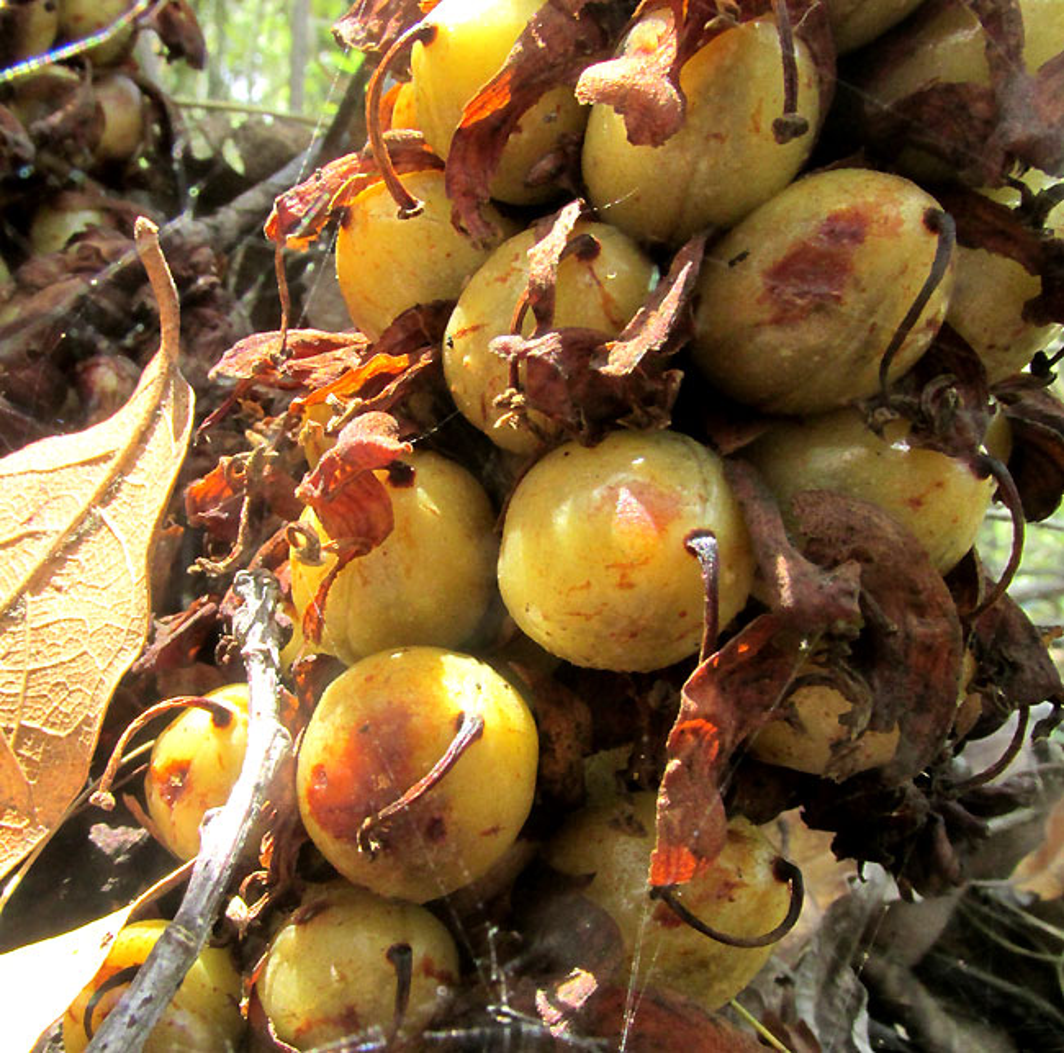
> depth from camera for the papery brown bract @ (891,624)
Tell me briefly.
Around 0.078 m.
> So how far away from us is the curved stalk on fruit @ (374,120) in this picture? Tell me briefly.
I'd say 0.086 m.
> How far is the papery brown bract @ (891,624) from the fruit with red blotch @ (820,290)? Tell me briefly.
It's about 0.015 m.
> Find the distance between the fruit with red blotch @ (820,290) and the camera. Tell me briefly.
It's 0.079 m away.
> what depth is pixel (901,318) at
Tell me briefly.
I'd estimate 0.079 m.
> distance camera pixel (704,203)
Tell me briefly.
It's roughly 0.082 m from the lens.
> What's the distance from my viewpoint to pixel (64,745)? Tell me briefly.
It's about 0.085 m away.
